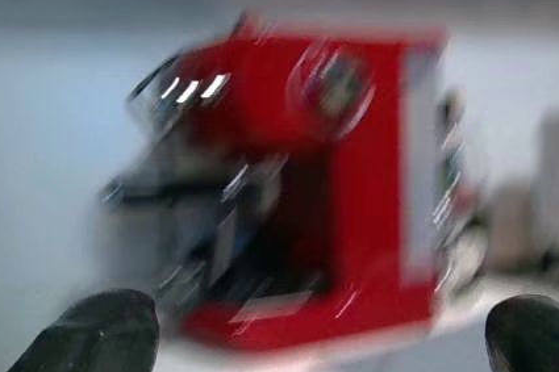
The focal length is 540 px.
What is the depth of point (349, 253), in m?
0.490
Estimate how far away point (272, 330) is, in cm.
46.8
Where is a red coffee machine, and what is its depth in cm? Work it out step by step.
Position in the image: (305, 129)
Edges: (268, 348), (278, 30)
Size in the image = √((278 - 268)² + (348 - 30)²) = 318 px
Real size ≈ 26.6 cm
Depth = focal length × real size / size in the image = 540 × 26.6 / 318 = 45.2 cm
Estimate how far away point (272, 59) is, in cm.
43.0
